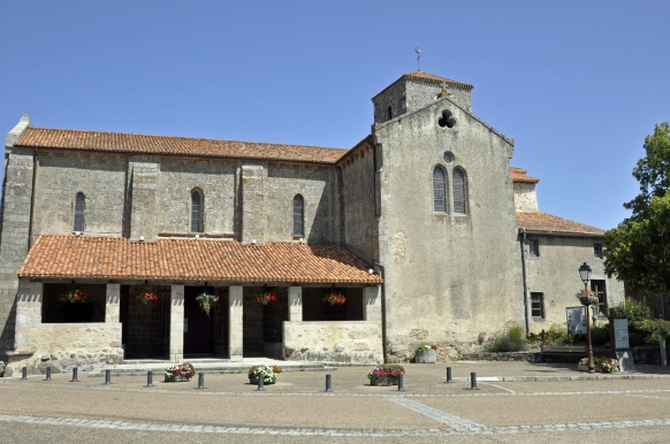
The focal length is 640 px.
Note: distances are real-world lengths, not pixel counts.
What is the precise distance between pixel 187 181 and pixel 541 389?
18.7 metres

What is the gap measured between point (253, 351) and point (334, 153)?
11.0 meters

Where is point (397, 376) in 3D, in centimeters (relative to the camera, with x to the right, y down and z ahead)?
(160, 393, 1615)

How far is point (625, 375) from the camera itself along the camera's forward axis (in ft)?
62.2

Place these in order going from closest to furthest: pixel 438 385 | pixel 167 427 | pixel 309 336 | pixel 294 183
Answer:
pixel 167 427 → pixel 438 385 → pixel 309 336 → pixel 294 183

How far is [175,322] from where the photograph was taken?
78.1ft

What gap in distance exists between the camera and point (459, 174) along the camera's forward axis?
2837cm

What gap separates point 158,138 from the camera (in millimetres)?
30993

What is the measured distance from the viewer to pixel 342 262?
27130mm

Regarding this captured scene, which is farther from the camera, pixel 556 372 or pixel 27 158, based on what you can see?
pixel 27 158

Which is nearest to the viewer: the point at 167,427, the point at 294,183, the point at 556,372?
the point at 167,427

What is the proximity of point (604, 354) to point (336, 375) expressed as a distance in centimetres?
1082

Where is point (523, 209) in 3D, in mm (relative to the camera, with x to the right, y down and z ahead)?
(10708, -688, 35716)

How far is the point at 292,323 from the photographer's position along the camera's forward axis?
24520 mm

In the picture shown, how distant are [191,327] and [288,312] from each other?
4.23 m

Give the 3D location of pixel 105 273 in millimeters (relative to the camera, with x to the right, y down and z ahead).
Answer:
(-8237, 1836, 23252)

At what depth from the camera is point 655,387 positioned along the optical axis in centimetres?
1638

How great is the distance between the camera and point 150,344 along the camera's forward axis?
2650 cm

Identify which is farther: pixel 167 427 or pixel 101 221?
pixel 101 221

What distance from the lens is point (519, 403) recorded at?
1308 cm

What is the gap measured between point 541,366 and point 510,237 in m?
7.20

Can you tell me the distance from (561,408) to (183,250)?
59.3ft

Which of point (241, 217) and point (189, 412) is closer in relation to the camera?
point (189, 412)
